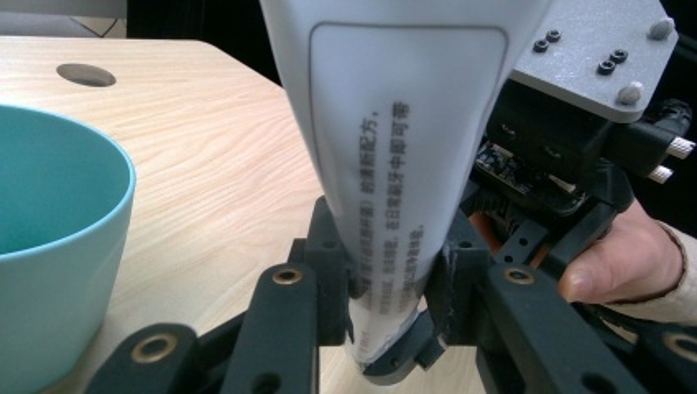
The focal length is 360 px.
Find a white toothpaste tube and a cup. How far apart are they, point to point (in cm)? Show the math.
White toothpaste tube: pixel (395, 66), depth: about 5.1 cm
Cup: pixel (66, 168), depth: about 16.5 cm
Offset across the image: about 13.8 cm
Depth offset = 16.5 - 5.1 = 11.4 cm
Distance = sqrt(offset across the image^2 + depth offset^2) = sqrt(13.8^2 + 11.4^2) = 17.9 cm
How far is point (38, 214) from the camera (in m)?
0.172
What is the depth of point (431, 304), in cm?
8.7
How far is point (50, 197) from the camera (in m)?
0.170
